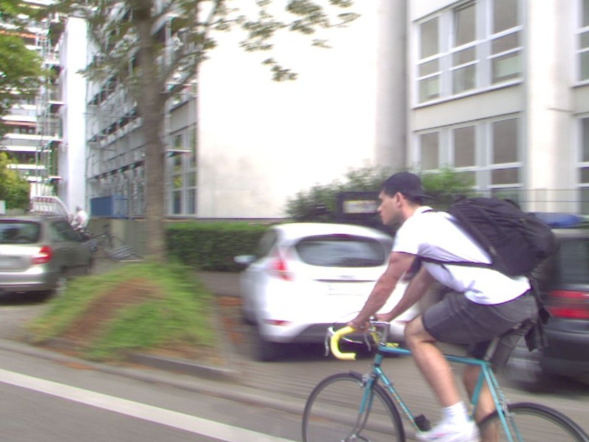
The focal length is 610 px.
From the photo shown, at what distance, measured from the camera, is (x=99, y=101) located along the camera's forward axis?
35410 mm

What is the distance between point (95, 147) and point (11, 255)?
21.1 m

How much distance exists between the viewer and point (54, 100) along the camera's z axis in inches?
1414

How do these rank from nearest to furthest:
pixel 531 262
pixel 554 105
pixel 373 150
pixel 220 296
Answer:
pixel 531 262, pixel 220 296, pixel 554 105, pixel 373 150

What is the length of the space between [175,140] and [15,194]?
103 ft

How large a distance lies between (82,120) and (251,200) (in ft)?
63.0

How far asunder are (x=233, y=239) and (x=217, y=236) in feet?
2.64

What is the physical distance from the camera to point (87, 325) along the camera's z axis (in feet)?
24.3

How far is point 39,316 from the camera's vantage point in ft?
29.6

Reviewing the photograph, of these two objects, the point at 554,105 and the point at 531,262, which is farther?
the point at 554,105

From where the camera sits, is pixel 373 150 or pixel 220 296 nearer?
pixel 220 296

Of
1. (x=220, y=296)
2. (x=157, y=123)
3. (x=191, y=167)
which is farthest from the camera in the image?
(x=191, y=167)

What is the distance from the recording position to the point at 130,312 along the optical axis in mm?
6919

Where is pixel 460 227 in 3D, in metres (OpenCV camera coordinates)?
(0.75, 0.03, 2.69)

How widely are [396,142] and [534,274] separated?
20629mm

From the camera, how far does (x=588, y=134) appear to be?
16978mm

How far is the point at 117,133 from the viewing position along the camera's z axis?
31419 millimetres

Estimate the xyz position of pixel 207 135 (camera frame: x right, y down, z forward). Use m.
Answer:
(-2.68, -2.59, 19.75)

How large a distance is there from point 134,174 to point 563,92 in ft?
64.9

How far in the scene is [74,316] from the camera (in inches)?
304

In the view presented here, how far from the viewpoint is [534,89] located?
16.2 metres

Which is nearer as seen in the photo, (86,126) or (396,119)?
(396,119)

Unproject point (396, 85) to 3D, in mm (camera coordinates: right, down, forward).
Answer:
(3856, -4879, 22739)
